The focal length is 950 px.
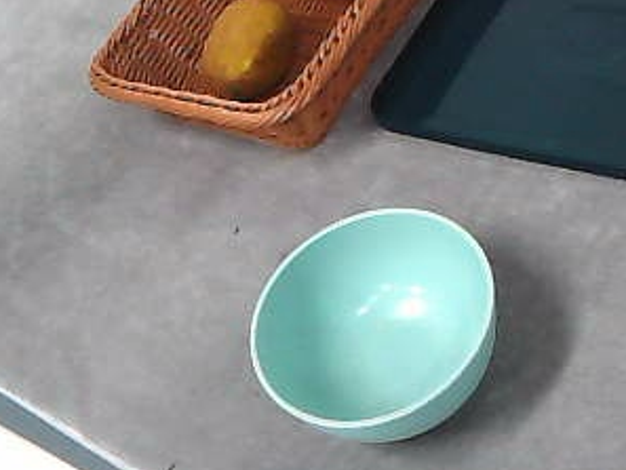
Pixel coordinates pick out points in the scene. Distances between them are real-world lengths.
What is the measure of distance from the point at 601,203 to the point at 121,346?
28.6 cm

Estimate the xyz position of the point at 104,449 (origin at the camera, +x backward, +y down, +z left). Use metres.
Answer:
(-0.525, 0.119, 0.115)

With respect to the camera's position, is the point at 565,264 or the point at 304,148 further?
the point at 304,148

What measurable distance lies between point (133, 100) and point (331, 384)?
24.6cm

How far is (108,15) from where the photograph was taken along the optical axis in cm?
79.8

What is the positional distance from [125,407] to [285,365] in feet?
0.379

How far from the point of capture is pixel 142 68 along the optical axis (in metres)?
0.667

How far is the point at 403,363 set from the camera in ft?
1.569

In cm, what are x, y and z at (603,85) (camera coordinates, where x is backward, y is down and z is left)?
(-53.6, -8.4, -16.4)

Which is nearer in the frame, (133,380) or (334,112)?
(133,380)

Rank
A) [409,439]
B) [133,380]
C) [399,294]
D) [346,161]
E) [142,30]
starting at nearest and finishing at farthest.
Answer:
[409,439] → [399,294] → [133,380] → [346,161] → [142,30]

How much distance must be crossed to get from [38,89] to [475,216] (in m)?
0.412

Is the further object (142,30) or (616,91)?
(142,30)

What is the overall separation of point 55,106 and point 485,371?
0.439 metres

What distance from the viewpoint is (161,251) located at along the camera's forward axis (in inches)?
23.67

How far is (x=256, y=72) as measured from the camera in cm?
61.6

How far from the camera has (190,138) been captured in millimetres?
659

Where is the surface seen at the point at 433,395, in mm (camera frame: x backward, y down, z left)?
(-404, 68, -51)

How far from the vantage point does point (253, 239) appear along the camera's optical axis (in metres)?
0.576

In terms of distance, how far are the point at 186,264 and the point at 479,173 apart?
0.612ft

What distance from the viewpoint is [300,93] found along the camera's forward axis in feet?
1.798

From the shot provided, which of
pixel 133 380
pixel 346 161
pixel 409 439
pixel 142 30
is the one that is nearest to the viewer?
pixel 409 439

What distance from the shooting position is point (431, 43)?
24.20 inches
